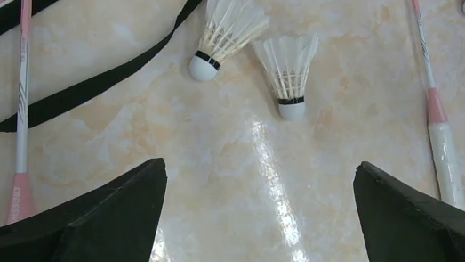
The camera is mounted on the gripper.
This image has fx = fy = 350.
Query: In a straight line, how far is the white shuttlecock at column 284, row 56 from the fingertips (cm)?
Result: roughly 19.1 cm
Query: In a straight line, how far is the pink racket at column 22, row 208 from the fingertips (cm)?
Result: roughly 21.6 cm
